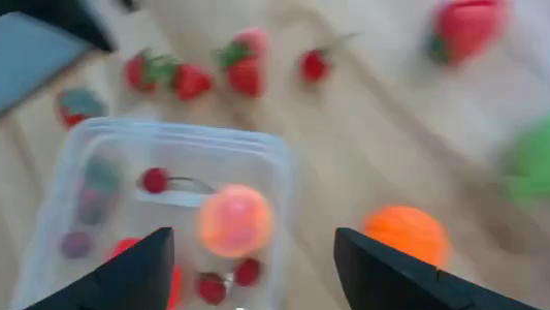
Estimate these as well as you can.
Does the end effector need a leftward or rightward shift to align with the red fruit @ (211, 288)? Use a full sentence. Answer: Relative to the end effector, the red fruit @ (211, 288) falls on the left.
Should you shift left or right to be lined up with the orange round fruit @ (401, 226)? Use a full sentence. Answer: The orange round fruit @ (401, 226) is positioned to the gripper's right.
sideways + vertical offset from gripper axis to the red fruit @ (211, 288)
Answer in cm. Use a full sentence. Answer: To line the gripper up with the red fruit @ (211, 288) in its own frame, it should move 2.6 cm left and 10.2 cm down.
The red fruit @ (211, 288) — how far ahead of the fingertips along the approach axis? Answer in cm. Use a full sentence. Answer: Depth-wise, along the approach, the red fruit @ (211, 288) lies in front of the fingers by 10.8 cm.
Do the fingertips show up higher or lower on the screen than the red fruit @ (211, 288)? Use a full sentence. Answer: In the photo, the fingertips appear higher than the red fruit @ (211, 288).
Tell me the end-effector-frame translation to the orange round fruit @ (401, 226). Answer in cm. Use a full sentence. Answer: Measured from the fingertips in the end effector's frame, the orange round fruit @ (401, 226) lies 10.0 cm right, 4.5 cm down and 9.7 cm forward.
